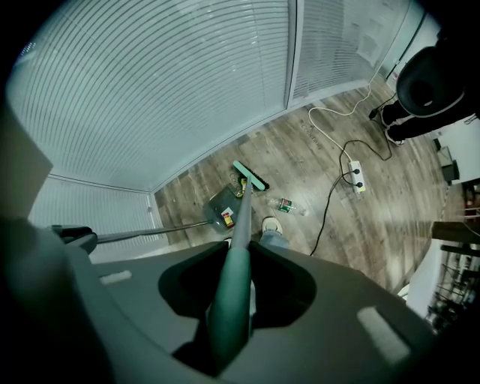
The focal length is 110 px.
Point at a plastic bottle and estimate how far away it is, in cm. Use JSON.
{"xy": [282, 204], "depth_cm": 57.3}
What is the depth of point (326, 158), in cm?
60.3
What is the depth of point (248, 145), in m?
0.722
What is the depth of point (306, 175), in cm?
62.1
